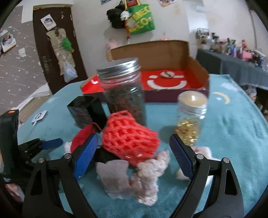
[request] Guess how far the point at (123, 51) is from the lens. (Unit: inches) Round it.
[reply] 17 inches
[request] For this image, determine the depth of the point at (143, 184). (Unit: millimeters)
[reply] 83 millimeters
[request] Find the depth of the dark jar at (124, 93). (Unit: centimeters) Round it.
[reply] 12 centimeters
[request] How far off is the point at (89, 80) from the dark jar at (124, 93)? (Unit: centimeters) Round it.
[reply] 26 centimeters
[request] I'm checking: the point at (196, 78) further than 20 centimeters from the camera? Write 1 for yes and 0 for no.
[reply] 1
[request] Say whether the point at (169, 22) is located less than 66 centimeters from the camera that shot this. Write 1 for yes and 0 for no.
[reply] 0
